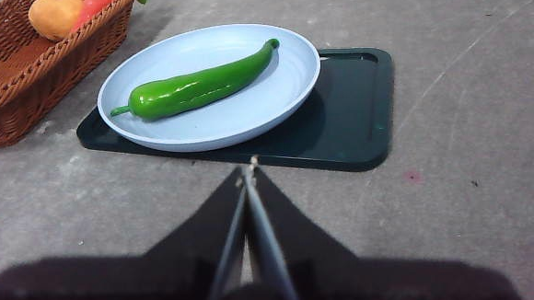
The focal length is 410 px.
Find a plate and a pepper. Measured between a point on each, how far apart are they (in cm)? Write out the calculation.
Plate: at (291, 75), depth: about 38.1 cm
Pepper: at (195, 86), depth: about 35.8 cm
Difference across the image: about 8.6 cm
Depth difference = 38.1 - 35.8 = 2.3 cm
Total distance = sqrt(difference across the image^2 + depth difference^2) = sqrt(8.6^2 + 2.3^2) = 8.9 cm
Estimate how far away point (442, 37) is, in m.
0.41
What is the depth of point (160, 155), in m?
0.34
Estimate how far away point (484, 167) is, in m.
0.27
